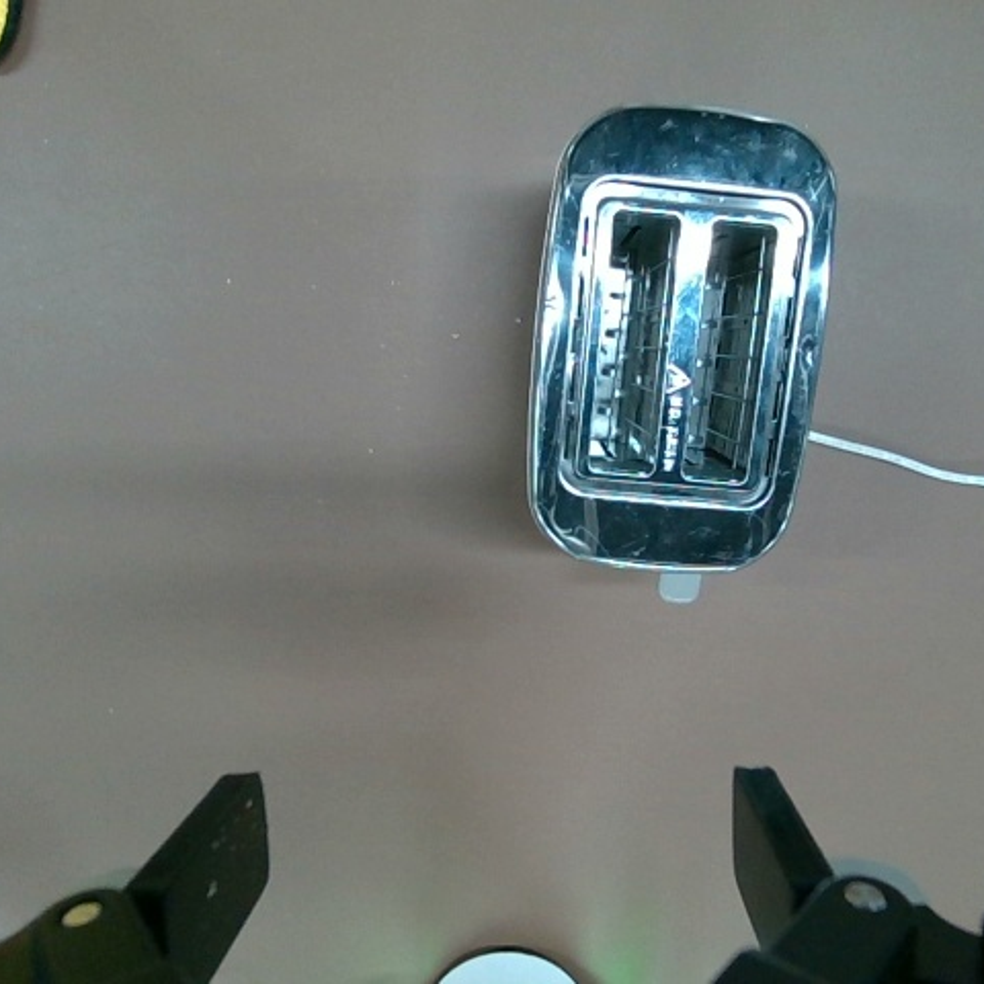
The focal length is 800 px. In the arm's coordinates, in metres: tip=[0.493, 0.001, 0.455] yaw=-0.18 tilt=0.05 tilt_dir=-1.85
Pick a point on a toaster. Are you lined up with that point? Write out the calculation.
Toaster: pixel (687, 392)
Going straight down, the gripper lands at: (530, 515)
Gap right in the picture ≈ 0.086 m
Gap up in the picture ≈ 0.068 m
Picture right, in the arm's axes = (cos(yaw), sin(yaw)) = (cos(-0.18), sin(-0.18)) = (0.984, -0.179)
Picture up, in the arm's axes = (-sin(yaw), cos(yaw)) = (0.179, 0.984)
Move = gap right × picture right + gap up × picture up = 0.086 × (0.984, -0.179) + 0.068 × (0.179, 0.984) = (0.097, 0.052) m
New position = tip + move = (0.493, 0.001) + (0.097, 0.052) = (0.590, 0.053) m
Length of the move = √(0.097² + 0.052²) = 0.110 m
Lined up (within 0.02 m)? 0.110 ≥ 0.02, so no
